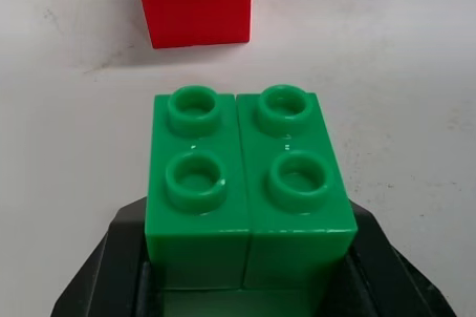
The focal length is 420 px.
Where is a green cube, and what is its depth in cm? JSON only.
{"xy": [196, 201], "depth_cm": 6.5}
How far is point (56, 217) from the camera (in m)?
0.10
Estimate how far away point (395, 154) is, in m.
0.10
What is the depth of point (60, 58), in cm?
12.8
